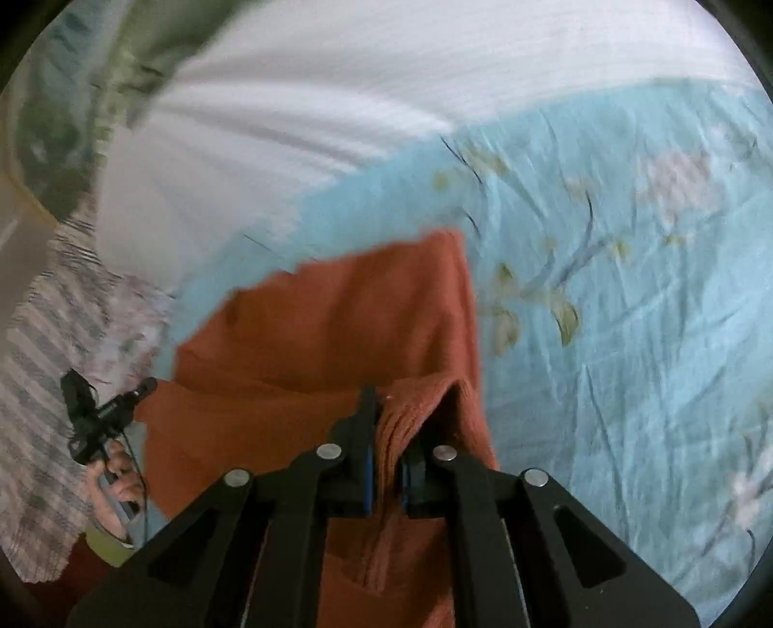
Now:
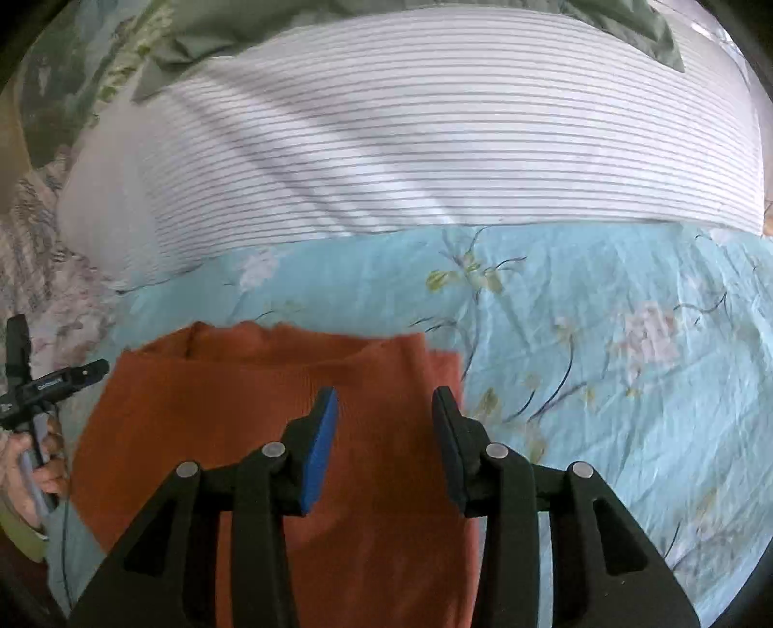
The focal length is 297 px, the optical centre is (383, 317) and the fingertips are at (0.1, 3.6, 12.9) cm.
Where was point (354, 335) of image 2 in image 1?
[370, 255]
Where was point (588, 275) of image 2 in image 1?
[597, 137]
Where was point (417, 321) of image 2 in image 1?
[426, 223]
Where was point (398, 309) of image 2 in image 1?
[409, 215]
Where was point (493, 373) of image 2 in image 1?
[504, 246]
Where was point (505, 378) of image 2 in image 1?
[518, 247]
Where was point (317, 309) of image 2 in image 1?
[335, 242]
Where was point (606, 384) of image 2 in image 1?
[639, 236]
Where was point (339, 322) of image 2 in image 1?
[357, 243]
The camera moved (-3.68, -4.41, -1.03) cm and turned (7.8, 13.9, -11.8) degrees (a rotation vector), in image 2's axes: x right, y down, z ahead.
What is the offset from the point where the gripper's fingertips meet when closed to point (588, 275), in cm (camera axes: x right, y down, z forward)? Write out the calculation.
Same point in image 1: (597, 137)
Lens distortion: too large to triangulate
Estimated depth: about 20.8 cm
Right of the camera: about 17.5 cm
Down from the camera: about -3.6 cm
Offset = (right, down, depth) - fingertips = (17.5, -3.6, 20.8) - (0.1, 3.6, 12.9) = (17.4, -7.2, 7.9) cm
Between the fingers? no
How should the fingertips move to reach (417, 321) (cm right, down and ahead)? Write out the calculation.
Same point in image 1: (426, 223)
Lens distortion: too large to triangulate
Estimated depth: about 23.8 cm
Right of the camera = (x - centre x) * depth / focal length = (417 - 383) * 23.8 / 297 = 2.7 cm
Down from the camera = (y - centre y) * depth / focal length = (321 - 317) * 23.8 / 297 = 0.3 cm
Offset = (right, down, depth) - fingertips = (2.7, 0.3, 23.8) - (0.1, 3.6, 12.9) = (2.6, -3.3, 10.9) cm
Between the fingers? no
